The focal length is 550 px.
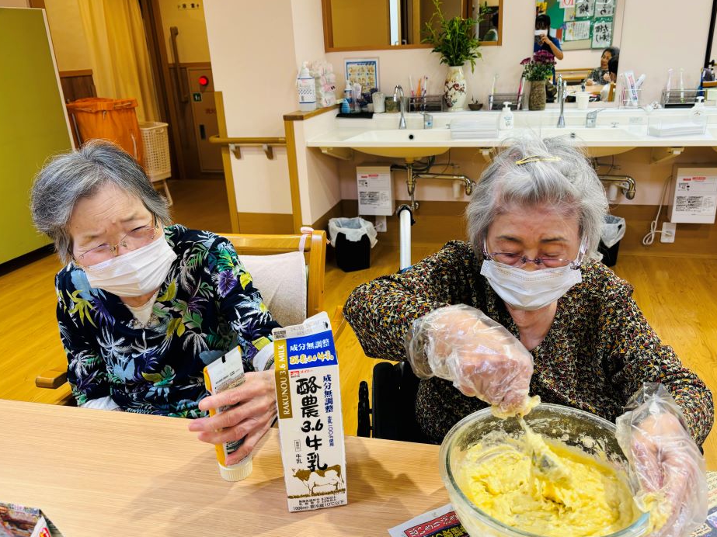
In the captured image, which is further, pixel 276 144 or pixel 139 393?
pixel 276 144

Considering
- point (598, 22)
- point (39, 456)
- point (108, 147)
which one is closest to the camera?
point (39, 456)

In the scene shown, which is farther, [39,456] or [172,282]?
[172,282]

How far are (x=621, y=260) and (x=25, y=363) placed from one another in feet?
12.6

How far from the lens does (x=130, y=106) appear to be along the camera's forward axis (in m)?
5.21

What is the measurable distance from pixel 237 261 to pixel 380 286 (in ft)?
1.44

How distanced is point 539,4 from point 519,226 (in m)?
3.17

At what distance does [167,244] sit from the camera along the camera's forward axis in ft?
4.43

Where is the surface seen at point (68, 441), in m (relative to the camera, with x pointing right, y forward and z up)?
(-0.56, 1.06, -0.34)

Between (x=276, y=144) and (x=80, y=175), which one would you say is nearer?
(x=80, y=175)

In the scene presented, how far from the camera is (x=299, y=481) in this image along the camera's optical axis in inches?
33.2

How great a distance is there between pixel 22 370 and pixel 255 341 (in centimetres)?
220

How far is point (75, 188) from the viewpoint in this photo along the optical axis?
1194 mm

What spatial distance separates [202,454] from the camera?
1.01 meters

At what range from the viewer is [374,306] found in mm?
1103

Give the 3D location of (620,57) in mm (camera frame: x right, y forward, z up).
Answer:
(1743, 3612, 1404)

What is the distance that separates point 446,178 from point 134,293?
302 cm

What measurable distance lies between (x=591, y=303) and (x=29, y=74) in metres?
4.50

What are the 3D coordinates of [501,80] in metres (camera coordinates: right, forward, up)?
(1.01, 3.84, 1.33)

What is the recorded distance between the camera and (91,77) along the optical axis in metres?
5.61

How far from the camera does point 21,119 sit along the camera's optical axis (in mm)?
4133

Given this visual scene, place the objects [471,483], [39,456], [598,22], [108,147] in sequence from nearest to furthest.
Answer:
[471,483] < [39,456] < [108,147] < [598,22]

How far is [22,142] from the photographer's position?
4164 mm
